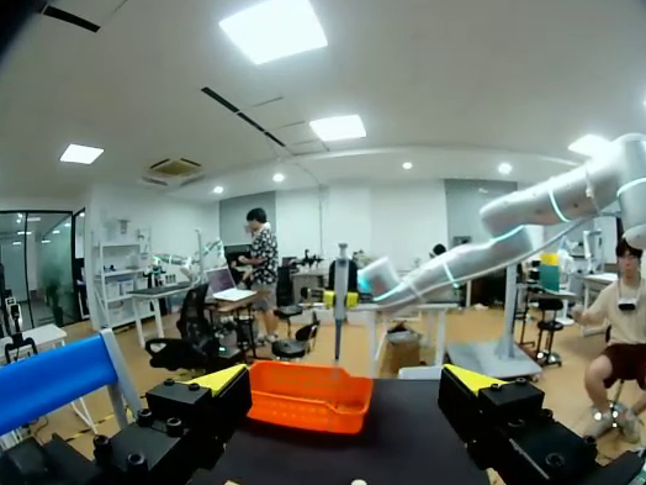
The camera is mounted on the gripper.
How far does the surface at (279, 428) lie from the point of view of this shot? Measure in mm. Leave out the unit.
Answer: 439
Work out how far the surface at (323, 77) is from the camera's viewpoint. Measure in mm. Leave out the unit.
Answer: 2001
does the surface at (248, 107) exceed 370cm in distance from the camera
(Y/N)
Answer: N
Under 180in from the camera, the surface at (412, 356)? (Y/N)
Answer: Y
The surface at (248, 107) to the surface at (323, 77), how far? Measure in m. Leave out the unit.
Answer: 0.876
